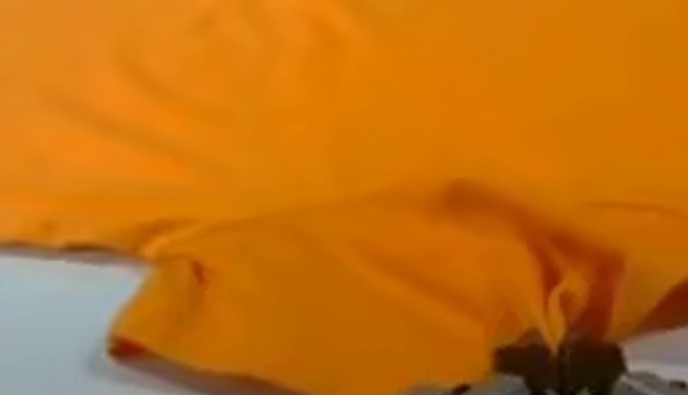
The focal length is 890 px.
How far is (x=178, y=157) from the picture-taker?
35.3cm

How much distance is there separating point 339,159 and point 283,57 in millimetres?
102

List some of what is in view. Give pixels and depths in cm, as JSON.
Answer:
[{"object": "cloth", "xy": [310, 65], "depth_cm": 41.3}]

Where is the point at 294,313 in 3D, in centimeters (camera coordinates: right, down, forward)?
(-1.2, 3.2, 25.6)

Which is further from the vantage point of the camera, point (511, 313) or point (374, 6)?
point (374, 6)

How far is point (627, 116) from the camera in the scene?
33.3cm

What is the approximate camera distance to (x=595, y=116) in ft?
1.104

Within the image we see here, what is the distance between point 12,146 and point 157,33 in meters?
0.113

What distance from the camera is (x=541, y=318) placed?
255mm

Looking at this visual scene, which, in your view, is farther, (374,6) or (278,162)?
(374,6)

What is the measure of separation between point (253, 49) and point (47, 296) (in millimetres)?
178

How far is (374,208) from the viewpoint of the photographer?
28.7 cm

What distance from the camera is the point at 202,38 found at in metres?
0.452

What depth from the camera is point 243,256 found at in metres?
0.278

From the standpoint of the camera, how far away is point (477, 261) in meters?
0.259

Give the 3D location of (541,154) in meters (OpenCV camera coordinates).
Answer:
(0.072, -0.016, 0.318)

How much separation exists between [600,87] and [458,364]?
15.9 cm

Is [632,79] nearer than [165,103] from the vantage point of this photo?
Yes
